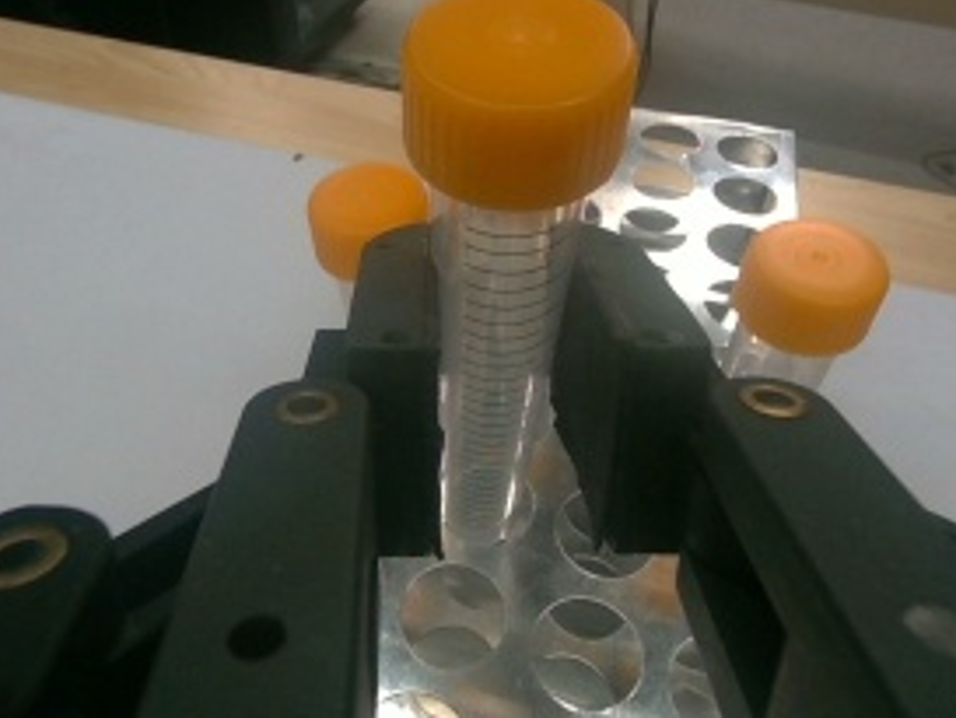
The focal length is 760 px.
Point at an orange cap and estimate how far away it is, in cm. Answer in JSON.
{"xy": [520, 50], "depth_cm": 5.8}
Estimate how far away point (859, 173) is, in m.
1.513
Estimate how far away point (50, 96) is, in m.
0.438
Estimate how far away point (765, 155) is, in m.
0.236
